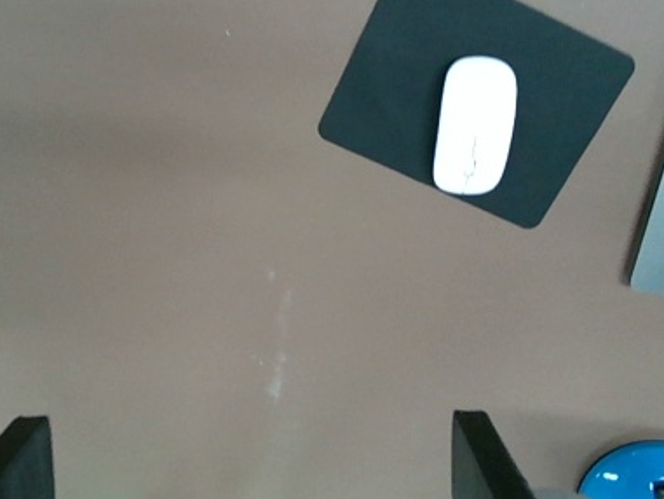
the white mouse at [480, 84] lateral side vs the fingertips - Right.
distance from camera to the white mouse at [480, 84] - 52 centimeters.
vertical error from the gripper axis to the white mouse at [480, 84], wrist view - Up 10 centimeters.
